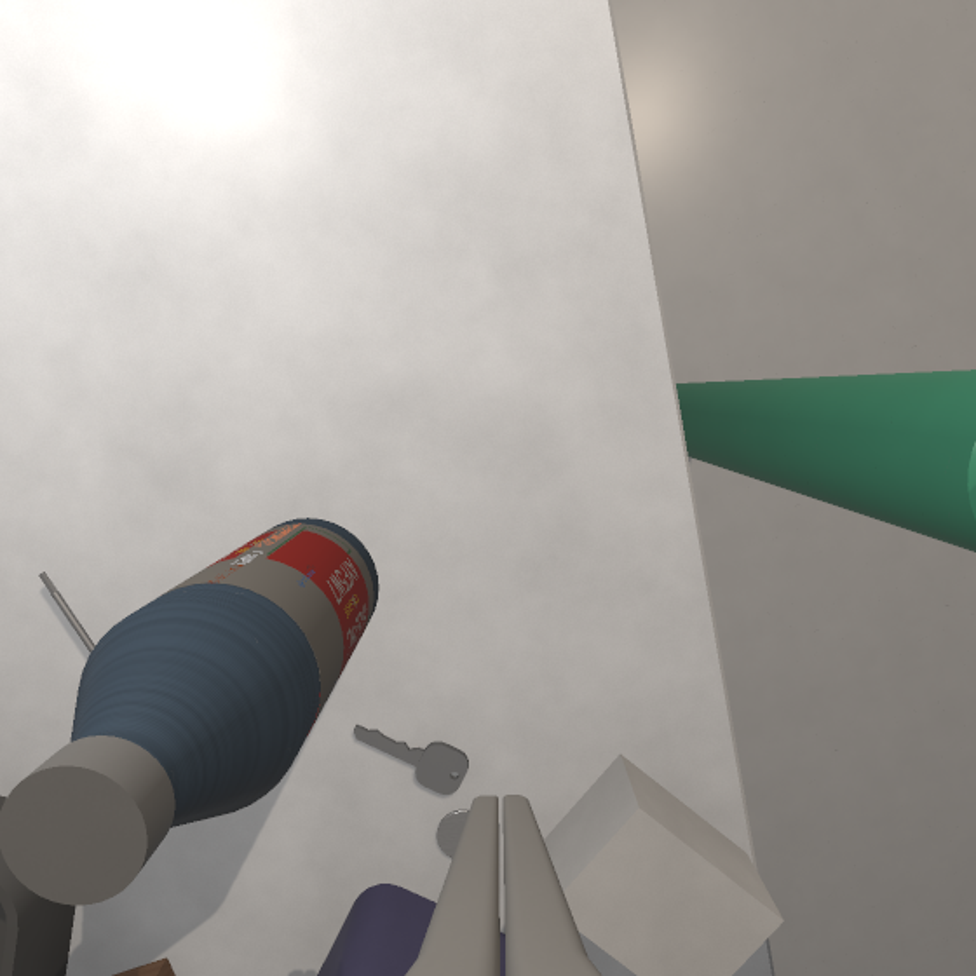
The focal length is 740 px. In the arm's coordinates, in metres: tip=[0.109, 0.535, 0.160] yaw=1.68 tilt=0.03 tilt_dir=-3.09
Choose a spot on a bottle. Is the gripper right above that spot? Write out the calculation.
Bottle: pixel (192, 708)
Going straight down, the gripper lands at: (497, 584)
Error right in the picture ≈ -0.073 m
Error up in the picture ≈ 0.014 m, after correcting for the viewing angle (in raw pixels, the point is below the landing spot)
Picture right, in the arm's axes = (cos(yaw), sin(yaw)) = (cos(1.68), sin(1.68)) = (-0.109, 0.994)
Picture up, in the arm's axes = (-sin(yaw), cos(yaw)) = (-0.994, -0.109)
Move = error right × picture right + error up × picture up = -0.073 × (-0.109, 0.994) + 0.014 × (-0.994, -0.109) = (-0.006, -0.074) m
Goal = tip + move = (0.109, 0.535) + (-0.006, -0.074) = (0.103, 0.461) m
Length of the move = √((-0.006)² + (-0.074)²) = 0.074 m
Lined up (within 0.02 m)? 0.074 ≥ 0.02, so no
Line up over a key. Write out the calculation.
Key: pixel (426, 760)
Going straight down, the gripper lands at: (497, 584)
Error right in the picture ≈ -0.034 m
Error up in the picture ≈ -0.083 m
Picture right, in the arm's axes = (cos(yaw), sin(yaw)) = (cos(1.68), sin(1.68)) = (-0.109, 0.994)
Picture up, in the arm's axes = (-sin(yaw), cos(yaw)) = (-0.994, -0.109)
Move = error right × picture right + error up × picture up = -0.034 × (-0.109, 0.994) + (-0.083) × (-0.994, -0.109) = (0.086, -0.025) m
Goal = tip + move = (0.109, 0.535) + (0.086, -0.025) = (0.195, 0.510) m
Length of the move = √(0.086² + (-0.025)²) = 0.090 m
Already lined up (within 0.02 m)? 0.090 ≥ 0.02, so no
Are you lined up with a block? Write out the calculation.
Block: pixel (657, 881)
Going straight down, the gripper lands at: (497, 584)
Error right in the picture ≈ 0.065 m
Error up in the picture ≈ -0.114 m
Picture right, in the arm's axes = (cos(yaw), sin(yaw)) = (cos(1.68), sin(1.68)) = (-0.109, 0.994)
Picture up, in the arm's axes = (-sin(yaw), cos(yaw)) = (-0.994, -0.109)
Move = error right × picture right + error up × picture up = 0.065 × (-0.109, 0.994) + (-0.114) × (-0.994, -0.109) = (0.106, 0.077) m
Goal = tip + move = (0.109, 0.535) + (0.106, 0.077) = (0.215, 0.612) m
Length of the move = √(0.106² + 0.077²) = 0.131 m
Lined up (within 0.02 m)? 0.131 ≥ 0.02, so no
